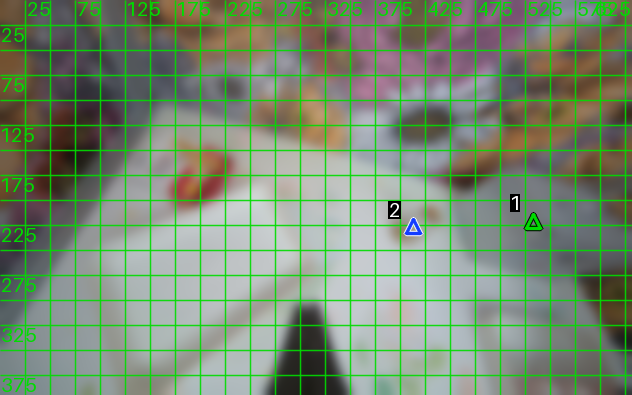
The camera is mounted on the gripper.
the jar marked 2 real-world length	10.2 centimeters
